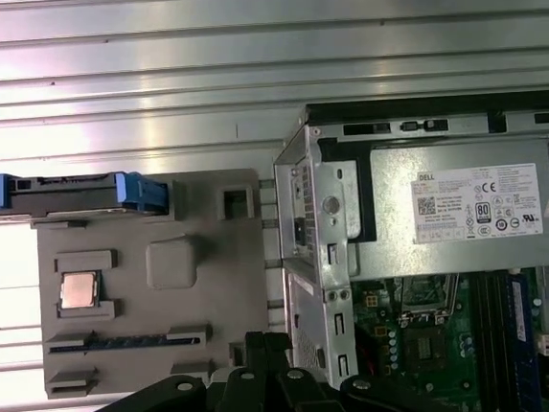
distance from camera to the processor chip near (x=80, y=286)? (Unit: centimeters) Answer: 35.7
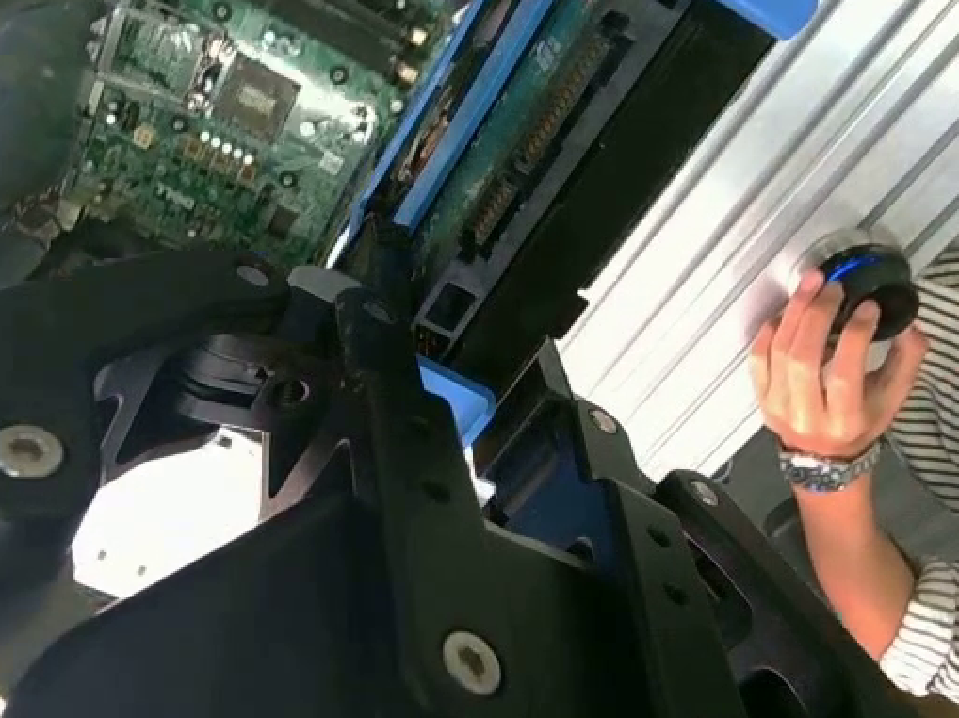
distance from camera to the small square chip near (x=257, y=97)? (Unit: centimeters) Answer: 45.1
